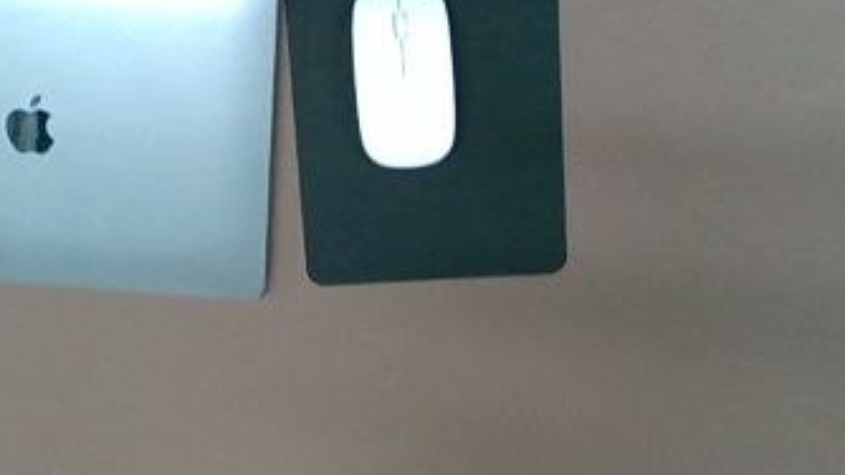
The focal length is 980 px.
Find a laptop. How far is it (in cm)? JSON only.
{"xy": [21, 114], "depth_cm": 60.7}
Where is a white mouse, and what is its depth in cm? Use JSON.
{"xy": [398, 16], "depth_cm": 57.8}
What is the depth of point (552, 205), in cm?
61.2
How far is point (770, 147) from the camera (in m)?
0.600
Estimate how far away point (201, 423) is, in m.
0.648
